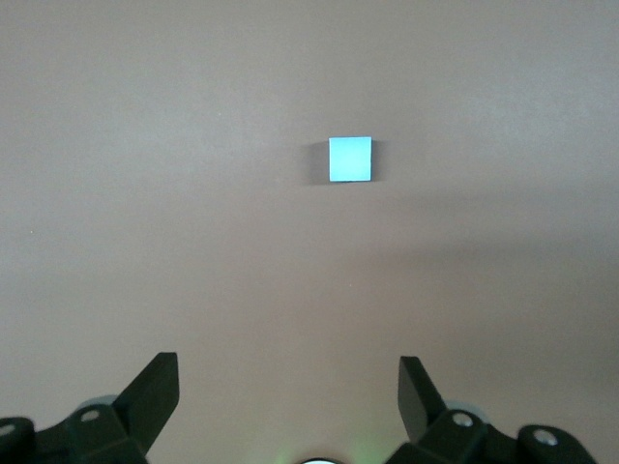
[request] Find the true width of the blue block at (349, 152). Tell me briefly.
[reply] About 0.058 metres.
